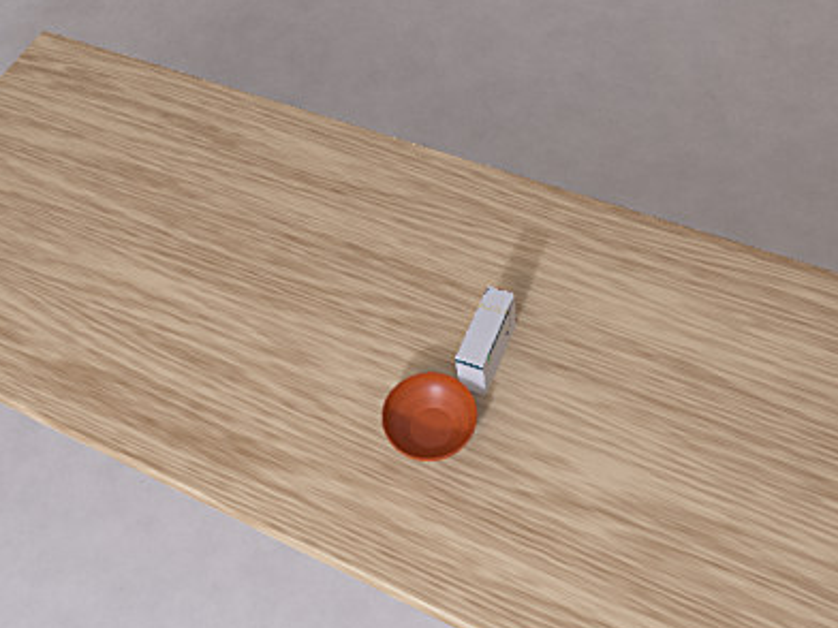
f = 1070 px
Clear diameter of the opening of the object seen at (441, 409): 0.094 m
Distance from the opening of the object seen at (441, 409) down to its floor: 0.029 m
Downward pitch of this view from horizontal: 58 degrees
